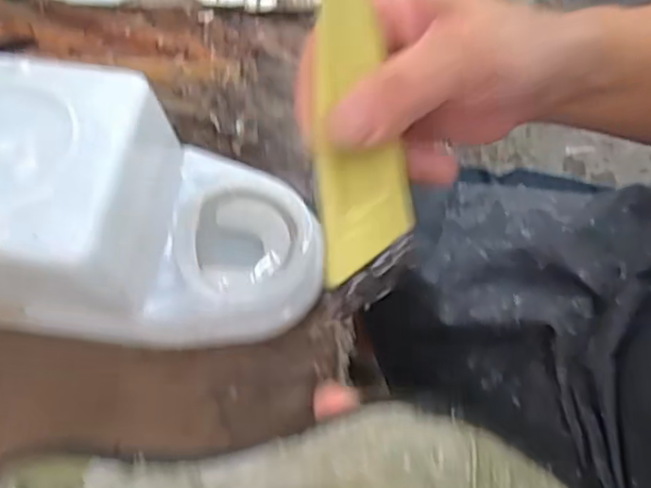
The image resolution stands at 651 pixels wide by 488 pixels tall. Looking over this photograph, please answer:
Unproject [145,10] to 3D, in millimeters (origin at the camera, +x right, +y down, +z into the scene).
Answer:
(-127, -165, 462)

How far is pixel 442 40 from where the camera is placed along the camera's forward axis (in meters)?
0.227

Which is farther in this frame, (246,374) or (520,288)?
(520,288)

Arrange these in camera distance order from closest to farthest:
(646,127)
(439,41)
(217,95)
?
(439,41)
(646,127)
(217,95)

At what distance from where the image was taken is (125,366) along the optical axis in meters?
0.378

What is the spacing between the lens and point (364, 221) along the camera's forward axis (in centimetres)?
23.9

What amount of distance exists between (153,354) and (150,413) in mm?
31

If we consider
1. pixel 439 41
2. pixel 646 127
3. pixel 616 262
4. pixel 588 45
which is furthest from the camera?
pixel 616 262

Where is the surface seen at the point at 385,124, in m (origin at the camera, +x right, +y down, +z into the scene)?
(0.021, -0.042, 0.230)

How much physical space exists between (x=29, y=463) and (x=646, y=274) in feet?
1.354

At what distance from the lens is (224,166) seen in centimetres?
37.5

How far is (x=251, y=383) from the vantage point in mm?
374

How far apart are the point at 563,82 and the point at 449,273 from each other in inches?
11.45

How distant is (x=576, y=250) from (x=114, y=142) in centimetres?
36.9

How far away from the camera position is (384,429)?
0.719ft

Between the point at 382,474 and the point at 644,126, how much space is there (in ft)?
0.809

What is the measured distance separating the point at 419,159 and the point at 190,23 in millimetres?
269

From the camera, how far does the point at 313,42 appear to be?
0.789 ft

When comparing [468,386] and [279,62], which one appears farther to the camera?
[468,386]

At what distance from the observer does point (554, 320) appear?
50.7 centimetres

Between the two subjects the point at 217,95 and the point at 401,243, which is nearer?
the point at 401,243

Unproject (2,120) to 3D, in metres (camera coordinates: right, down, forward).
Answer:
(-0.144, -0.056, 0.299)

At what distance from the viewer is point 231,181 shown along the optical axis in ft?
1.232
